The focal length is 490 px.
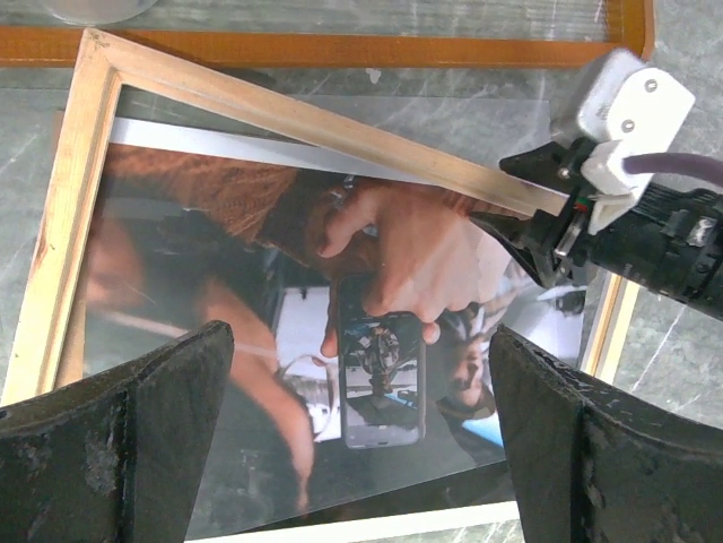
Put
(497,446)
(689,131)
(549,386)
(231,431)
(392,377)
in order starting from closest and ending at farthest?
(549,386), (231,431), (392,377), (497,446), (689,131)

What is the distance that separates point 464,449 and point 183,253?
273 millimetres

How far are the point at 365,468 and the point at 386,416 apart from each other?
0.143 feet

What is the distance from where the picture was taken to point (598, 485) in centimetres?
7.4

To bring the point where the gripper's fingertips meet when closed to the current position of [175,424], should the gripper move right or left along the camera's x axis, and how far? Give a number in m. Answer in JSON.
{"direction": "left", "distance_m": 0.040}

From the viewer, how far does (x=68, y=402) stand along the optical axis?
0.085 m

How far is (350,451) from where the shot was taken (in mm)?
375

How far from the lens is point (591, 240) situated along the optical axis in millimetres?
260

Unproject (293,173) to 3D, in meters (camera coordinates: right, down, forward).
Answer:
(-0.048, -0.069, 0.347)

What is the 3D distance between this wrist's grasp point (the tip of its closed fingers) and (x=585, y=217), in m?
0.165

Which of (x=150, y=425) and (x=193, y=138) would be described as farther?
(x=193, y=138)

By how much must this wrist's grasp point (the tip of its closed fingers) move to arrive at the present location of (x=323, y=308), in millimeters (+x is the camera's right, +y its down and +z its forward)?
(-27, 9, 212)

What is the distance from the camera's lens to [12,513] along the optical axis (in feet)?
0.206

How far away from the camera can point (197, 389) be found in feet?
0.400

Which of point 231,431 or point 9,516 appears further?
point 231,431

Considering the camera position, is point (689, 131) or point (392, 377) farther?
point (689, 131)

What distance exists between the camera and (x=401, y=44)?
350mm

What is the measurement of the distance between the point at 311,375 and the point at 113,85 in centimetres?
22.7

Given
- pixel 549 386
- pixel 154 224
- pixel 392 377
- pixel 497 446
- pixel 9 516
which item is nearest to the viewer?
pixel 9 516

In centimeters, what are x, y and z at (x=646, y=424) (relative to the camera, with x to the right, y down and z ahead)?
(4.4, 2.4, 7.3)

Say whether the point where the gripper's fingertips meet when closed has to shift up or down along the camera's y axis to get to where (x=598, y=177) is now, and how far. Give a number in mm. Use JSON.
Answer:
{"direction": "up", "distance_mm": 59}

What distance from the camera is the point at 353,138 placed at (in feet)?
1.122

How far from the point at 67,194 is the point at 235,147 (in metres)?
0.105

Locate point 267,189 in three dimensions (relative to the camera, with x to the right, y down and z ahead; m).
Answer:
(-0.065, -0.057, 0.342)

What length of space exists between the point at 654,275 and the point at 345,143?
0.697 feet

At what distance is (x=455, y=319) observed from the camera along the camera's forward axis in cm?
39.6
